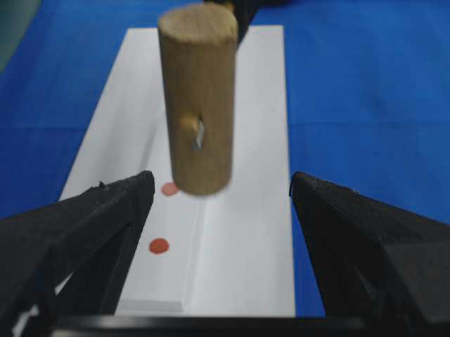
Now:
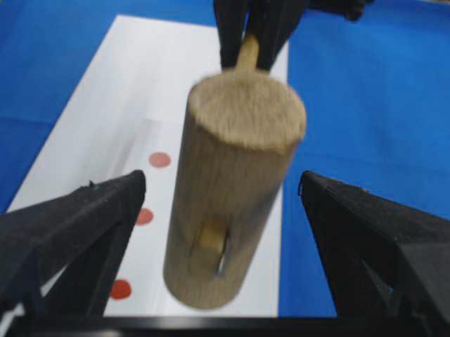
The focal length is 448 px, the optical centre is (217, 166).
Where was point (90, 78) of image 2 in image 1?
[111, 85]
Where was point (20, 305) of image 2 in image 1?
on the gripper
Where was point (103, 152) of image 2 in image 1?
[130, 146]
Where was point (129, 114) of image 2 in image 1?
[149, 111]
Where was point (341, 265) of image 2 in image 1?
on the gripper
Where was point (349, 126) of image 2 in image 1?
[347, 96]
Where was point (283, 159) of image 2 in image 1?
moved
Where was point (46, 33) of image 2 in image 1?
[68, 51]
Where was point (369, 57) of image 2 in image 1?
[362, 32]
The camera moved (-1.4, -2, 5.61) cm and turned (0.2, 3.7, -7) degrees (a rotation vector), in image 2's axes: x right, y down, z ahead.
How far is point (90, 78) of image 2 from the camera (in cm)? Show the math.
Same point in image 1: (111, 85)
Lens distortion: small
With the camera's turn undone = (111, 85) rotated by (-0.2, -3.7, 7) degrees = (91, 71)
Shift in y = 71 - 78 = -7 px, too small to triangulate
Depth by eye ≈ 49.9 cm
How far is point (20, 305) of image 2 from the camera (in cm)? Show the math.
Same point in image 1: it moves with the camera, so can't triangulate
Depth by eye ≈ 8.9 cm
